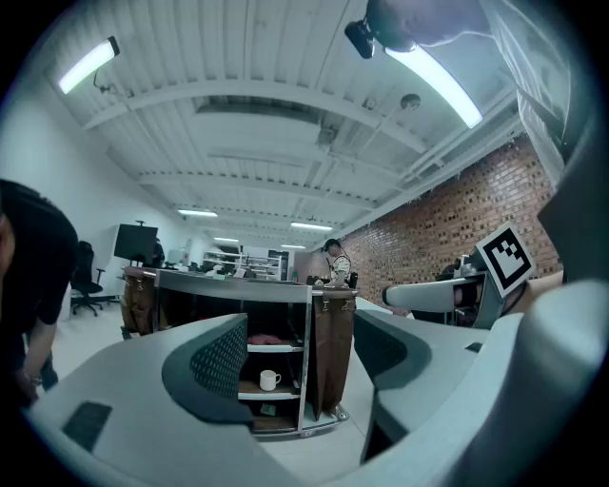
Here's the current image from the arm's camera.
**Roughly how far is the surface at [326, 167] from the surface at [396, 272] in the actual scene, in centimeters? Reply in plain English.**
The real-world distance between the surface at [326, 167] and the surface at [396, 272] is approximately 234.7 cm.

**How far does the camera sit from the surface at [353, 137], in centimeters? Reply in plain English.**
The surface at [353, 137] sits 164.3 cm from the camera.

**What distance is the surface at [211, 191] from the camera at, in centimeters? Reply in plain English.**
Along the camera's viewing axis, the surface at [211, 191] is 317.1 cm out.

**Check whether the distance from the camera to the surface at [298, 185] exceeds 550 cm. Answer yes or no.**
No

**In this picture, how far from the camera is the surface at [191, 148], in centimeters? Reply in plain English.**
The camera is separated from the surface at [191, 148] by 178.1 cm.

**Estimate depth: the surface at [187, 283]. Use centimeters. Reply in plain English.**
The surface at [187, 283] lies at roughly 54.0 cm from the camera.

